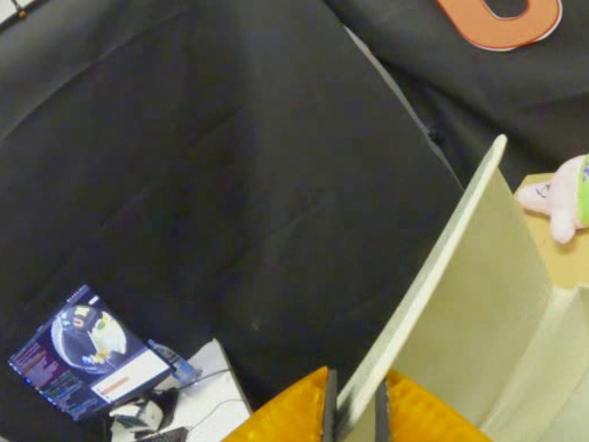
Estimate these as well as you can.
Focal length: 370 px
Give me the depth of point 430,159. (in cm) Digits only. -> 98.4
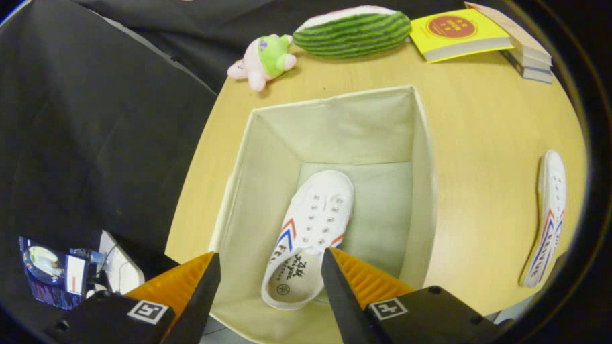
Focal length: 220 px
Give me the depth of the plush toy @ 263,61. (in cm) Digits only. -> 46.5
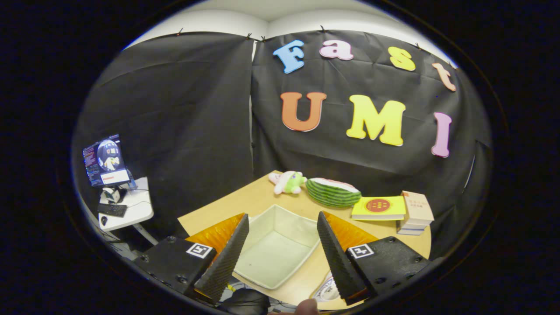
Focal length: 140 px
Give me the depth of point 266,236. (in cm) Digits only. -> 44.9
